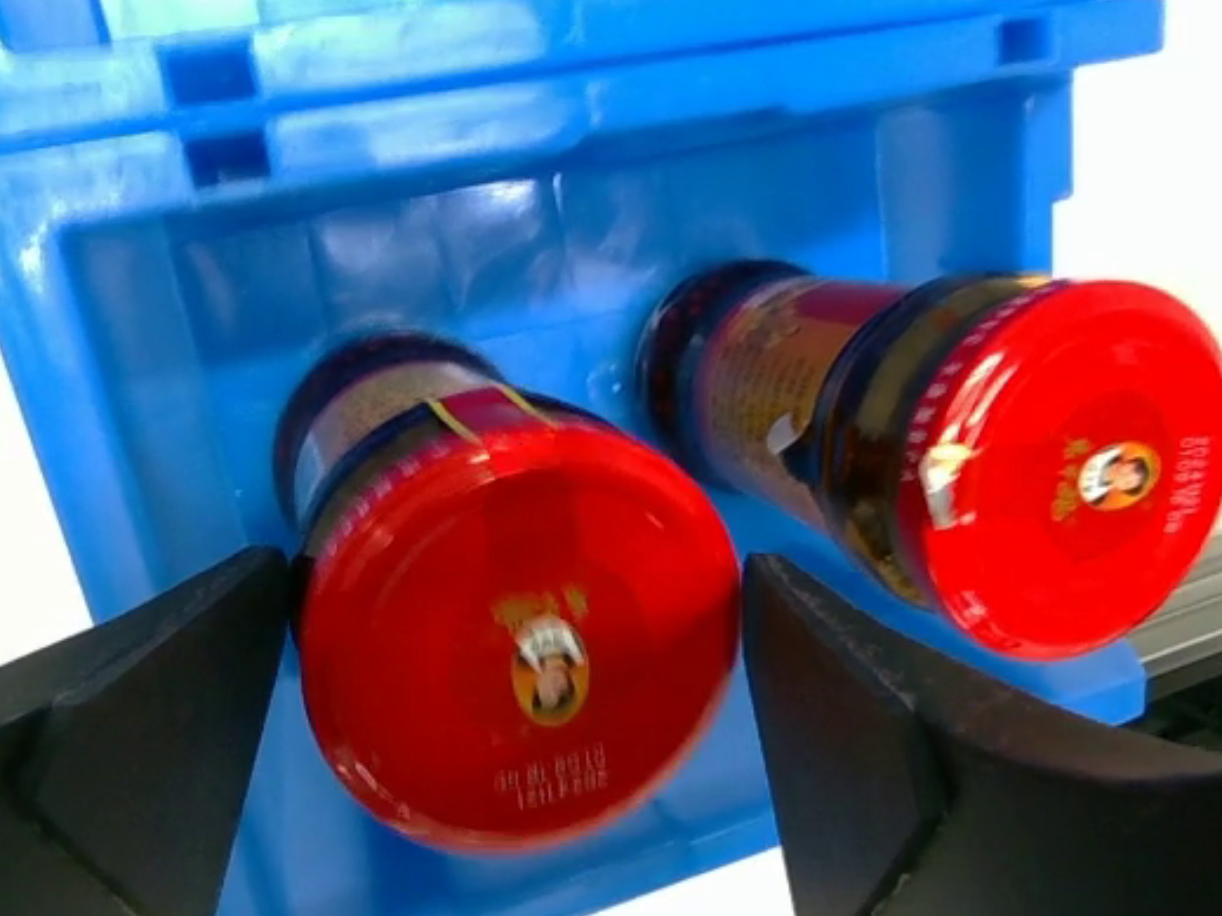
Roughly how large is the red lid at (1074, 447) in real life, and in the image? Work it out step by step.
Real size ≈ 6.3 cm
Endpoints: (979, 638), (1153, 290)
Size in pixels = √((1153 - 979)² + (638 - 290)²) = 389 px
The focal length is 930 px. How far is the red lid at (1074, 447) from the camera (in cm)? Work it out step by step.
Depth = focal length · real size / size in pixels = 930 · 6.3 / 389 = 15.1 cm
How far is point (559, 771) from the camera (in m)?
0.132
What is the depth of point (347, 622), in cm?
12.0
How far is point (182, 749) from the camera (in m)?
0.108
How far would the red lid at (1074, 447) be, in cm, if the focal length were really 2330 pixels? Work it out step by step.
Depth = focal length · real size / size in pixels = 2330 · 6.3 / 389 = 37.7 cm
